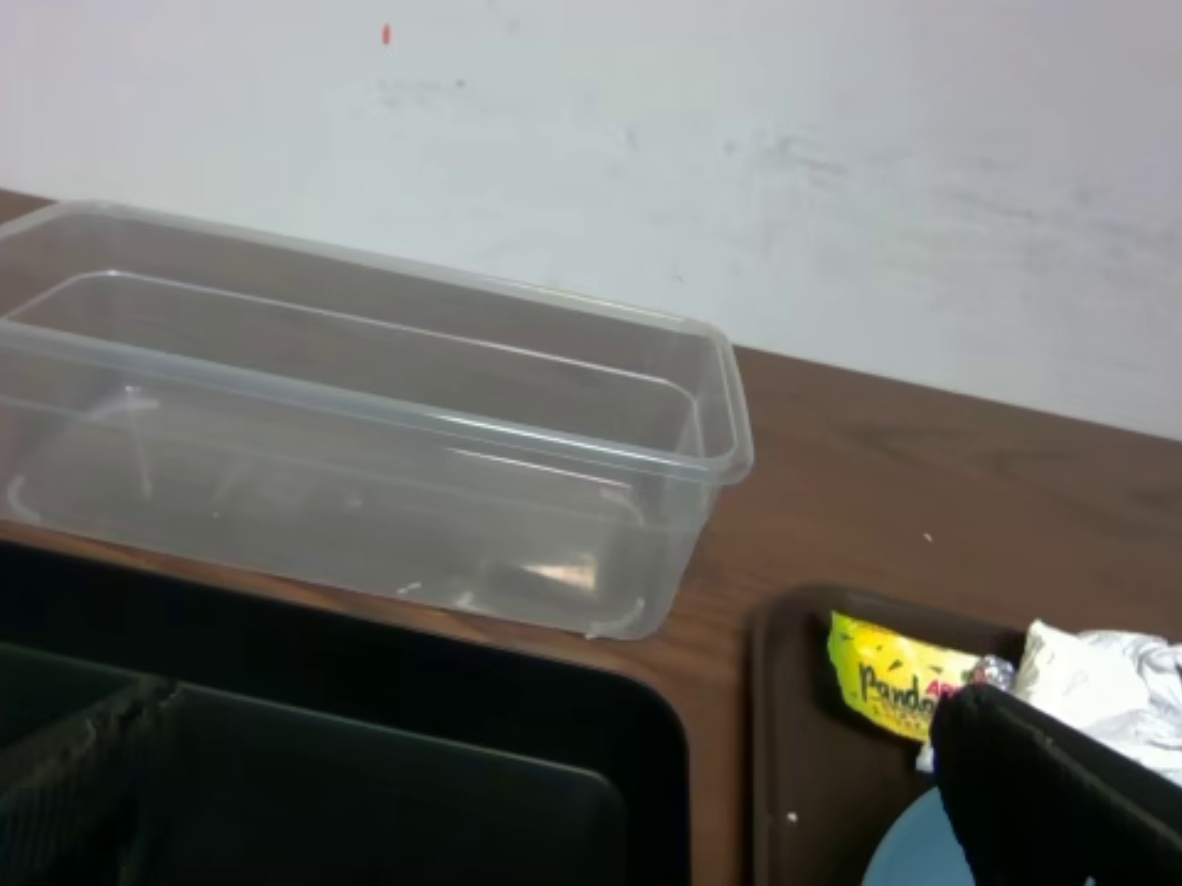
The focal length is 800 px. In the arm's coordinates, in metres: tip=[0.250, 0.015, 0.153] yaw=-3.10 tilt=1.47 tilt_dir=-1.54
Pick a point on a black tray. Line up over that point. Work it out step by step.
Black tray: at (414, 759)
Spot straight below the gripper: below the picture
Gap right in the picture ≈ -0.022 m
Gap up in the picture ≈ 0.108 m
Picture right, in the arm's axes = (cos(yaw), sin(yaw)) = (cos(-3.10), sin(-3.10)) = (-0.999, -0.042)
Picture up, in the arm's axes = (-sin(yaw), cos(yaw)) = (0.042, -0.999)
Move = gap right × picture right + gap up × picture up = -0.022 × (-0.999, -0.042) + 0.108 × (0.042, -0.999) = (0.027, -0.107) m
Goal = tip + move = (0.250, 0.015) + (0.027, -0.107) = (0.277, -0.092) m
Length of the move = √(0.027² + (-0.107)²) = 0.110 m
Lined up before moving (within 0.02 m)? 0.110 ≥ 0.02, so no
